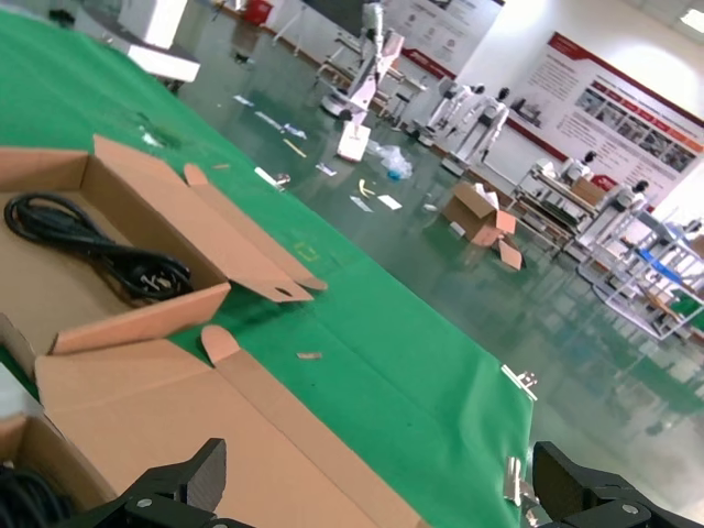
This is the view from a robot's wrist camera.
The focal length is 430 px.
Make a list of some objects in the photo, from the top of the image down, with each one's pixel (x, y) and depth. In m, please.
1. white wall poster: [441, 35]; 6.377 m
2. white humanoid robot: [455, 97]; 6.493 m
3. white wall poster: [573, 102]; 5.924 m
4. white humanoid robot: [492, 112]; 6.232 m
5. white plastic bag: [398, 167]; 4.919 m
6. white humanoid robot: [572, 169]; 5.984 m
7. metal frame cart: [537, 218]; 6.133 m
8. black power cable: [50, 219]; 0.421 m
9. open brown cardboard box: [483, 224]; 4.225 m
10. metal frame cart: [639, 286]; 5.532 m
11. open brown cardboard box: [52, 300]; 0.372 m
12. open brown cardboard box: [130, 410]; 0.293 m
13. open brown cardboard box: [28, 442]; 0.240 m

